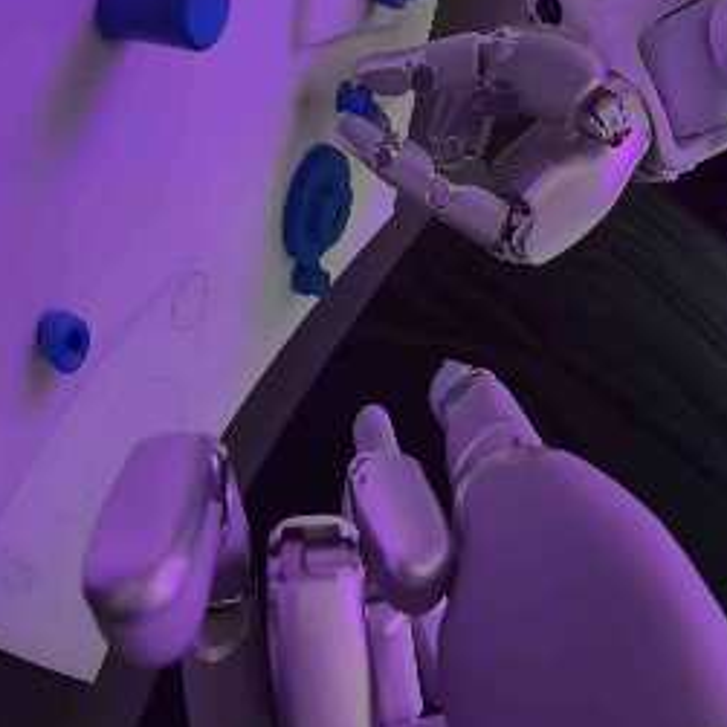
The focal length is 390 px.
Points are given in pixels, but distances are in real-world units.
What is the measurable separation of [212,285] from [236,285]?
2.1 centimetres

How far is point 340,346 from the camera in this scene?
463 millimetres

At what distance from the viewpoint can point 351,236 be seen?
34.5 centimetres

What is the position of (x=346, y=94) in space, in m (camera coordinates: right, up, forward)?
(-0.015, 0.115, 0.200)

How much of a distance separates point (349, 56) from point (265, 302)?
0.422 feet

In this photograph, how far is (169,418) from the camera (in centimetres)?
19.7

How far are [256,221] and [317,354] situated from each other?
18.1 centimetres

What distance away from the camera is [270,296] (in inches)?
10.14

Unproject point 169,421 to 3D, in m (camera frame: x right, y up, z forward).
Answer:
(-0.102, -0.019, 0.198)

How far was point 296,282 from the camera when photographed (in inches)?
10.51

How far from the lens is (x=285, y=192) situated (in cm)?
22.8

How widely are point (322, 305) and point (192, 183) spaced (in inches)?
7.96

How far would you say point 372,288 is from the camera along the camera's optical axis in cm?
47.6

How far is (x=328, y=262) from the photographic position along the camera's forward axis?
1.052ft

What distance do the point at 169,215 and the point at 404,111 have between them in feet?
0.766

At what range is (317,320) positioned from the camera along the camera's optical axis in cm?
35.8

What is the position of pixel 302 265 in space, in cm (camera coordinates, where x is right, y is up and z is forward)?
(-4.1, 5.2, 26.3)

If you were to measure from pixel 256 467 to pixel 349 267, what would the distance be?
0.548ft
